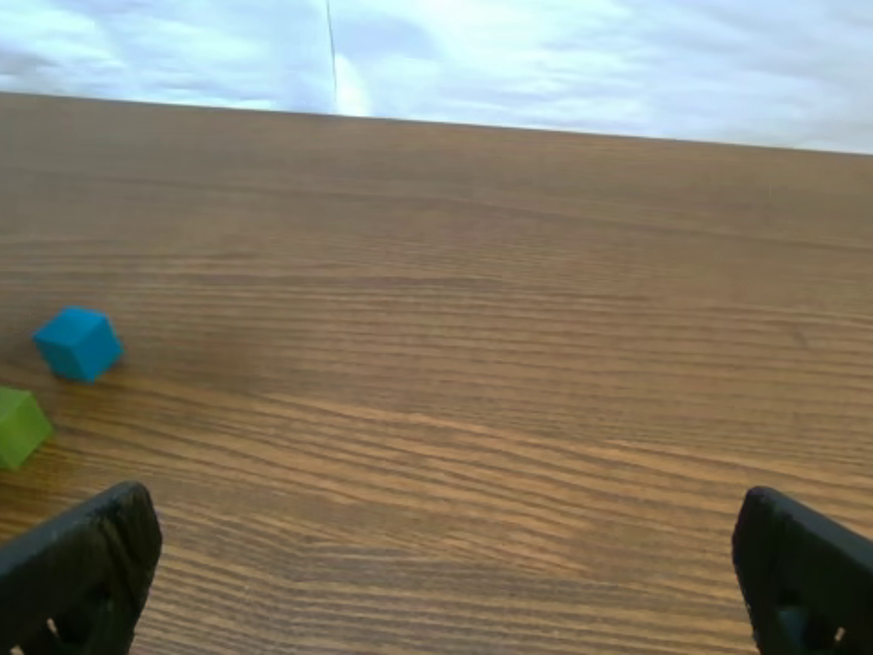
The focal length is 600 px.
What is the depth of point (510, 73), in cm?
54.3
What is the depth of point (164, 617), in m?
0.221
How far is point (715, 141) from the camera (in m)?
0.547
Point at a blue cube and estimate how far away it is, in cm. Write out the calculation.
Location: (77, 342)
Opposite edges: (51, 366), (108, 321)
Span in pixels = √((108 − 51)² + (366 − 321)²) = 73 px
Real span ≈ 3.7 cm
Distance from the camera = focal length × real span / span in pixels = 600 × 3.7 / 73 = 30.4 cm
